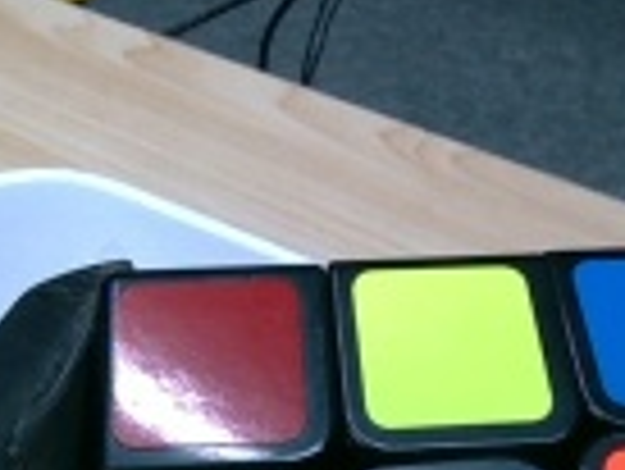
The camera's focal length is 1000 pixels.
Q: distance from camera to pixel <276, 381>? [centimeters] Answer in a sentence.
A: Relative to the camera, pixel <276, 381> sits at a depth of 8.7 centimeters.
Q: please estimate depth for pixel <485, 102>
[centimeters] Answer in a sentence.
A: The z-distance from the camera to pixel <485, 102> is 127.8 centimeters.
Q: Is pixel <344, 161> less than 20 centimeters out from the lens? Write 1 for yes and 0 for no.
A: 0
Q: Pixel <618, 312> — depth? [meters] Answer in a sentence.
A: Along the camera's viewing axis, pixel <618, 312> is 0.091 meters out.
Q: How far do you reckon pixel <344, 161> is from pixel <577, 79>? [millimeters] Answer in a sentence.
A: Measured in 3D, the distance from pixel <344, 161> to pixel <577, 79> is 975 millimeters.
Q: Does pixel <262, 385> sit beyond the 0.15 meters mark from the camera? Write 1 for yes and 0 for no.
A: 0
